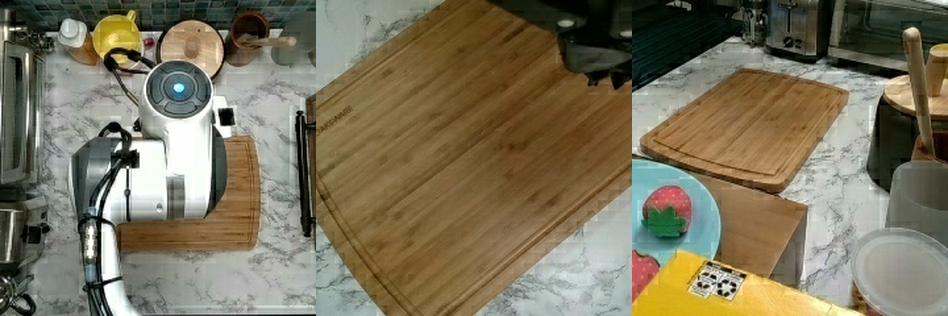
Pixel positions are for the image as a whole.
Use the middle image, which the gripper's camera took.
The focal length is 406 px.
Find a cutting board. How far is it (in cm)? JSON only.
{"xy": [500, 171], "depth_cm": 42.3}
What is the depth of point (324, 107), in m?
0.448
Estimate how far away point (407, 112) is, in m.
0.441
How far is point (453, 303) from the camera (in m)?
0.401
